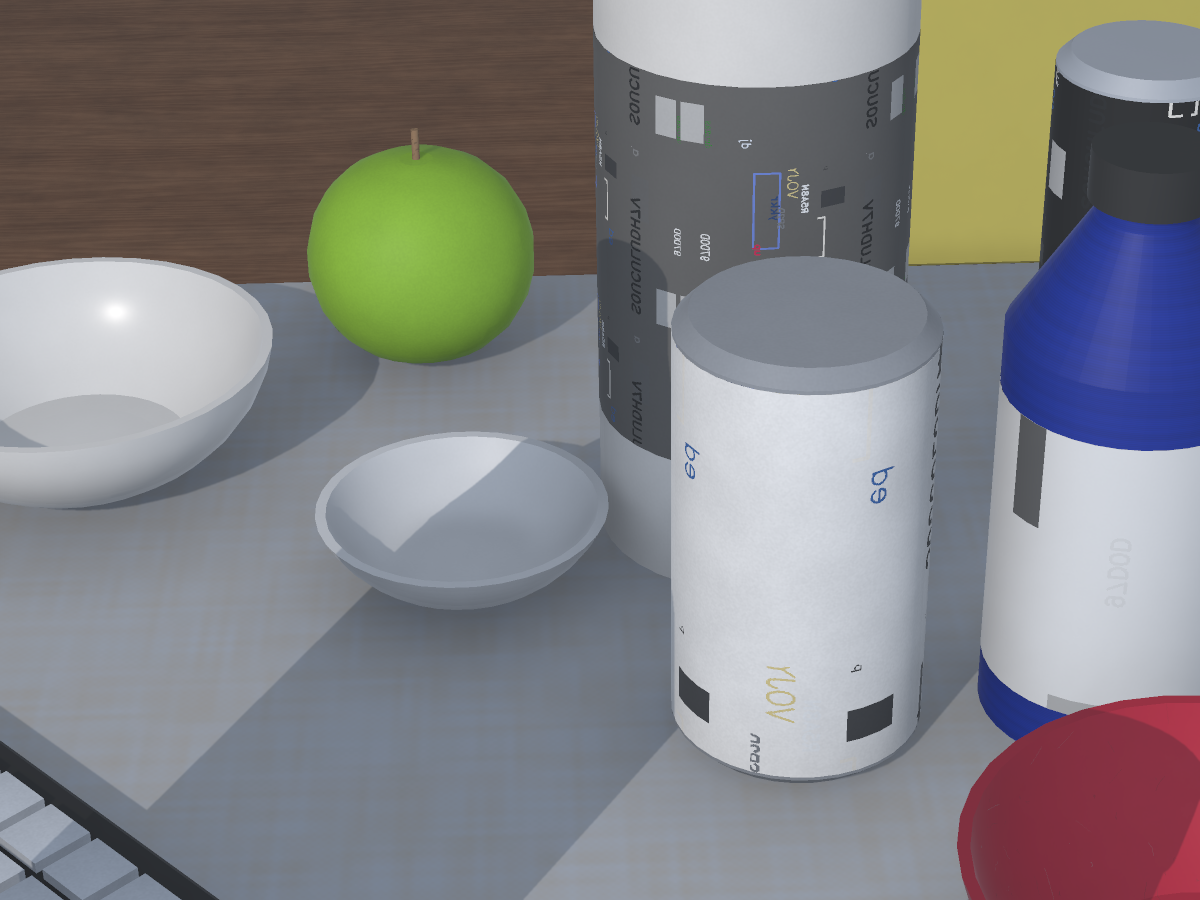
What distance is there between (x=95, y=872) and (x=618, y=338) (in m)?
0.21

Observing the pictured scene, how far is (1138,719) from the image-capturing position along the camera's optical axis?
625 mm

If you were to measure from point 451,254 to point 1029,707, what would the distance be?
25.1cm

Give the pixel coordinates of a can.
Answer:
[801, 514]

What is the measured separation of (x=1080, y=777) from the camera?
0.62 metres

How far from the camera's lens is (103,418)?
0.82m

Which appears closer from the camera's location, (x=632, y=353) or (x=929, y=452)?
(x=929, y=452)

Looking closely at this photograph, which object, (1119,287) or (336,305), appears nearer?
(1119,287)

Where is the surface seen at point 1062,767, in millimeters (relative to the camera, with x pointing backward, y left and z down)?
(-620, -110, 76)

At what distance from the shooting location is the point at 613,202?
0.71 m

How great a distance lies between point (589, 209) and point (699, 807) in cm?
208.7

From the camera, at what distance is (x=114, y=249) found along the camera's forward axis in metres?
2.65

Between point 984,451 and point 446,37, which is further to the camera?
point 446,37

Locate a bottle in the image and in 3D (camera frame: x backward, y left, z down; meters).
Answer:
(1101, 450), at (-0.624, -0.121, 0.000)

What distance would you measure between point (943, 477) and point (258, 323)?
0.22 metres

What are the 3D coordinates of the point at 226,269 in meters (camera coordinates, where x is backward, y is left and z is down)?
(-2.611, 0.375, -0.181)

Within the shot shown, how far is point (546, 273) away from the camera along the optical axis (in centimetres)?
259.3

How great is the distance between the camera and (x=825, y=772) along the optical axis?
66.1 cm

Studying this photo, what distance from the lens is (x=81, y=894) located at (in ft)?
2.00
